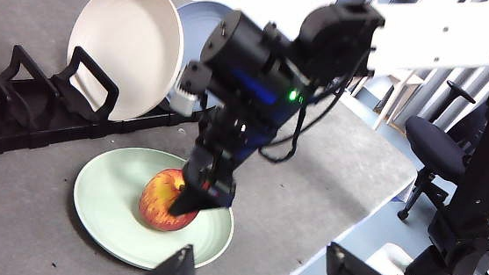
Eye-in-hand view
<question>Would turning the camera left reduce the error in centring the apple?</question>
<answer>Yes</answer>
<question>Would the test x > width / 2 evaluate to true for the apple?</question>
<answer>No</answer>
